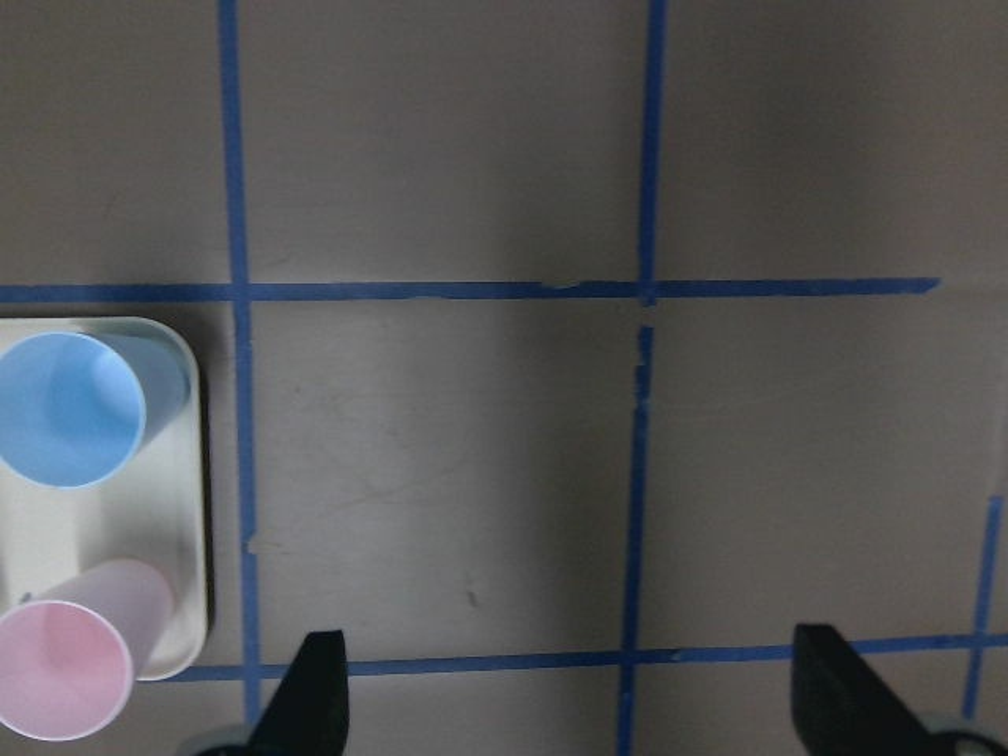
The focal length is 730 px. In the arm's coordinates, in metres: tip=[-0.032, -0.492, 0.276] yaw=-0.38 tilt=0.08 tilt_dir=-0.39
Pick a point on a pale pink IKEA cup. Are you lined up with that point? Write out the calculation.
Pale pink IKEA cup: at (74, 644)
Going straight down, the gripper lands at: (492, 420)
Offset right in the image: about -0.252 m
Offset up in the image: about -0.122 m
Image right, in the arm's axes = (cos(yaw), sin(yaw)) = (cos(-0.38), sin(-0.38)) = (0.929, -0.371)
Image up, in the arm's axes = (-sin(yaw), cos(yaw)) = (0.371, 0.929)
Move = offset right * image right + offset up * image up = -0.252 * (0.929, -0.371) + (-0.122) * (0.371, 0.929) = (-0.279, -0.020) m
New position = tip + move = (-0.032, -0.492) + (-0.279, -0.020) = (-0.311, -0.512) m
Distance to move = sqrt((-0.279)^2 + (-0.020)^2) = 0.280 m
Lined up (within 0.02 m)? 0.280 >= 0.02, so no
